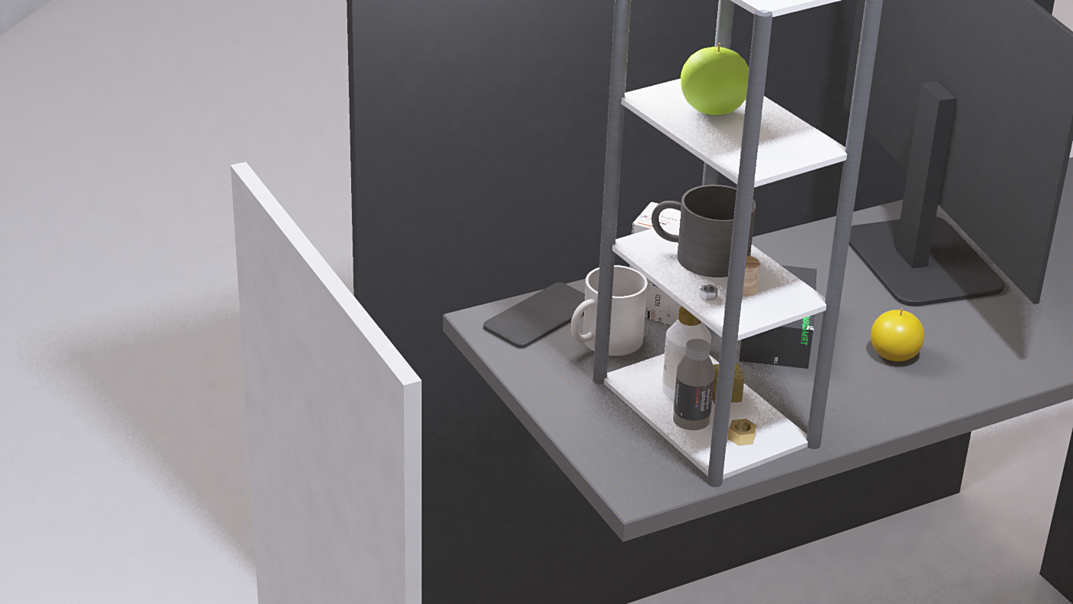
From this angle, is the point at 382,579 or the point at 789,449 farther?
the point at 789,449

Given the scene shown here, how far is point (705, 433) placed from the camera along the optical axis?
7.761ft

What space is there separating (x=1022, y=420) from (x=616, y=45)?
2.160 metres

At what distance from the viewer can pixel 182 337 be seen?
4.227 metres

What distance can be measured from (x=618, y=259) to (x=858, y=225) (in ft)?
1.441

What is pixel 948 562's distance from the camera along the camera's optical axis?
3652 millimetres

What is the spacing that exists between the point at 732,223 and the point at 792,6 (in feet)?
1.153

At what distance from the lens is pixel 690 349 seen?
7.612 feet

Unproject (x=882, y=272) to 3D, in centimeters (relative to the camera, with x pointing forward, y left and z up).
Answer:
(270.5, -49.8, 4.3)

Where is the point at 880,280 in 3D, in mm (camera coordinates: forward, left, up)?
(2699, -494, 30)

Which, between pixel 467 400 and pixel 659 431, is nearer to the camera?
pixel 659 431

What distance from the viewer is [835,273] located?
221.9cm

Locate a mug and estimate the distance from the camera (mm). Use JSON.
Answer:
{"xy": [703, 228], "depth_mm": 2262}

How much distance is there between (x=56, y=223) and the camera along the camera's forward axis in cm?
463.6

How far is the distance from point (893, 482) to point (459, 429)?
1.047 m

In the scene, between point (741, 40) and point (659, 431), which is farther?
point (741, 40)

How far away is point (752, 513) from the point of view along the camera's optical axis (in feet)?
11.681

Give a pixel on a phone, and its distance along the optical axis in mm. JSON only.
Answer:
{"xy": [536, 315], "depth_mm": 2583}

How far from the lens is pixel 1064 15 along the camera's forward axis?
592.2cm
